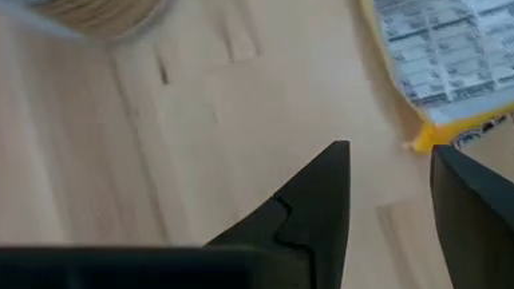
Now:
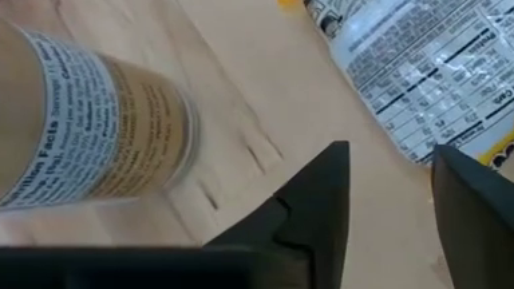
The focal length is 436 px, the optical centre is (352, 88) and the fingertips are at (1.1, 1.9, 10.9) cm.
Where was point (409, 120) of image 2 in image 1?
[421, 58]
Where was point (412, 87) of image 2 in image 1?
[440, 26]
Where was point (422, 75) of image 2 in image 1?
[455, 17]
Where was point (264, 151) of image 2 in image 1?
[240, 44]
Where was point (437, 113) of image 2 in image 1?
[452, 59]
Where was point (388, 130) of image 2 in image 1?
[394, 61]
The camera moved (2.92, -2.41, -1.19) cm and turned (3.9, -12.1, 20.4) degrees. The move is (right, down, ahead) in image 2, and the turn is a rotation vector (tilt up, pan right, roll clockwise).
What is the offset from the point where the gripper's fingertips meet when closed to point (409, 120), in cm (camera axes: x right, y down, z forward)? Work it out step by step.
Same point in image 1: (421, 58)
Lens distortion: small
Without the rotation = (421, 58) rotated by (-3.9, 12.1, -20.4) degrees = (507, 46)
Disparity in x = 507 - 409 = 98 px
Pixels from centre = 507 - 352 = 155 px
Depth = (focal length · move right - pixels from centre · move ahead) / disparity = (436 · 2.92 - 155 · (-1.19)) / 98 = (1273.12 - (-184.45)) / 98 = 1457.57 / 98 = 14.9 cm
Right of the camera = (x - centre x) · depth / focal length = (409 - 352) · 14.9 / 436 = 1.9 cm
Down from the camera = (y - centre y) · depth / focal length = (120 - 88) · 14.9 / 436 = 1.1 cm
Offset = (right, down, depth) - fingertips = (1.9, 1.1, 14.9) - (1.1, 1.9, 10.9) = (0.8, -0.8, 4.0) cm
Between the fingers? no
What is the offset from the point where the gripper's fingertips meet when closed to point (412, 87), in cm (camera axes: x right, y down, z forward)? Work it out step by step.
Same point in image 1: (440, 26)
Lens distortion: small
Without the rotation = (440, 26) rotated by (-3.9, 12.1, -20.4) degrees = (514, 8)
Disparity in x = 514 - 412 = 102 px
Pixels from centre = 514 - 352 = 162 px
Depth = (focal length · move right - pixels from centre · move ahead) / disparity = (436 · 2.92 - 162 · (-1.19)) / 102 = (1273.12 - (-192.78)) / 102 = 1465.9 / 102 = 14.4 cm
Right of the camera = (x - centre x) · depth / focal length = (412 - 352) · 14.4 / 436 = 2.0 cm
Down from the camera = (y - centre y) · depth / focal length = (87 - 88) · 14.4 / 436 = 0.0 cm
Offset = (right, down, depth) - fingertips = (2.0, 0.0, 14.4) - (1.1, 1.9, 10.9) = (0.9, -1.9, 3.5) cm
Between the fingers? no
